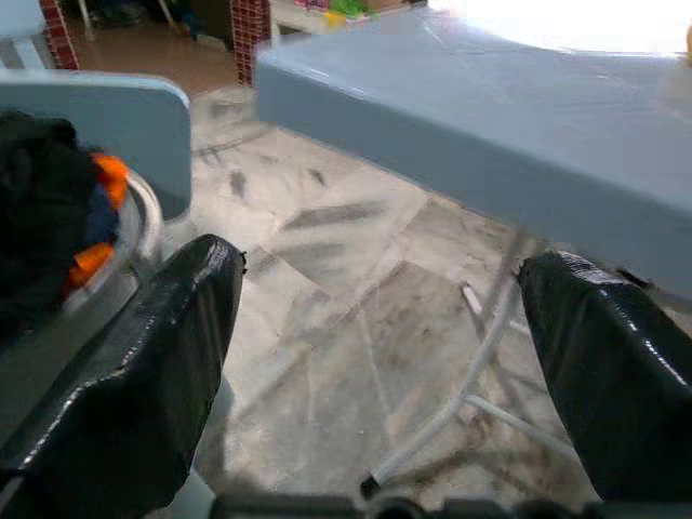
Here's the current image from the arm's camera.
Need the closer of pixel (473, 476) and pixel (602, 270) to the camera.
Answer: pixel (602, 270)
camera to pixel (36, 140) longer than camera to pixel (631, 301)? Write 1 for yes and 0 for no.
Answer: 1
I wonder if pixel (596, 294) is further away from the camera than pixel (310, 311). Write 1 for yes and 0 for no.
Answer: 0
Please give distance of pixel (322, 72) from pixel (631, 301). Answer in mm.
Answer: Looks like 237 mm.
Estimate how far from the lens pixel (322, 72) is. Answer in mm.
Answer: That's 268 mm.
Roughly how far is pixel (473, 476) from pixel (310, 311) in the actual scene? Answer in mm.
Answer: Estimated: 509 mm.
